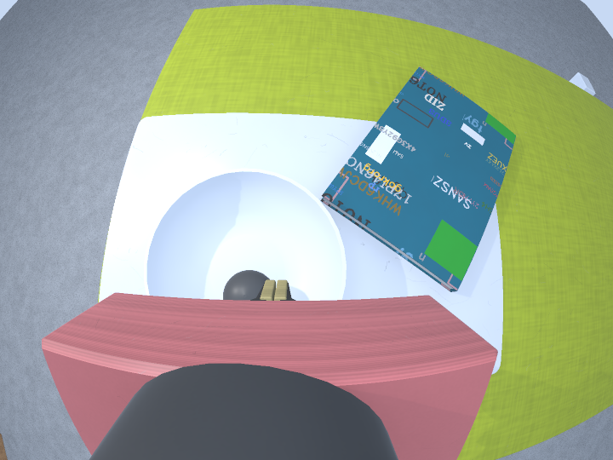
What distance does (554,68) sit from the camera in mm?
1229

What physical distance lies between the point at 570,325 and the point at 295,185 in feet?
1.25

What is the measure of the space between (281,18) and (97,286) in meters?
0.98

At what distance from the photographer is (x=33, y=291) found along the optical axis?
0.78m

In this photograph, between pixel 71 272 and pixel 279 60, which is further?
pixel 71 272

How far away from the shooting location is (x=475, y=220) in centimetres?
25.6

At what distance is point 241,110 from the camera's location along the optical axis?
29.6 centimetres

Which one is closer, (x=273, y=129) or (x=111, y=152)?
(x=273, y=129)

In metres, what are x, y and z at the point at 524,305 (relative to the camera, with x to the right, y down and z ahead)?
(0.245, 0.084, 0.250)

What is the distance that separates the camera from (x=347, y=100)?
11.96 inches

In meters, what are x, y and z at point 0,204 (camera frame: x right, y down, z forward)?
(-1.572, -0.133, 0.867)

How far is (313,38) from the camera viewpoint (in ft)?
1.09

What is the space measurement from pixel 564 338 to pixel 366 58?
1.459 ft

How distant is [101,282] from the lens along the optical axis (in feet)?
0.79

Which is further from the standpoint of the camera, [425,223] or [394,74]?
[394,74]

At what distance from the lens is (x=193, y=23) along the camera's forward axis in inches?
13.44

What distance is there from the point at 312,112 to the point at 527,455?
1.45 m
